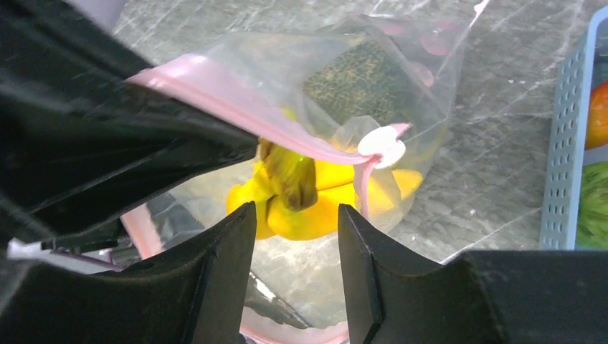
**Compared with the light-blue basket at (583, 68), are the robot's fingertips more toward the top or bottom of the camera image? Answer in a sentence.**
The robot's fingertips are closer to the bottom edge than the light-blue basket at (583, 68).

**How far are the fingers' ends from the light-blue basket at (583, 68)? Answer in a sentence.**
From the fingertips, the distance to the light-blue basket comes to 0.260 m.

